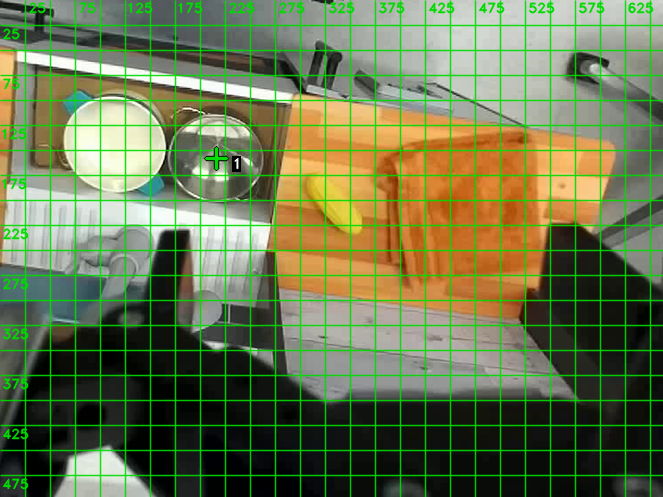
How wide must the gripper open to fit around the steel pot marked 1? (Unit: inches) 4.9 in
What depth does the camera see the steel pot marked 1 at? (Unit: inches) 32.8 in
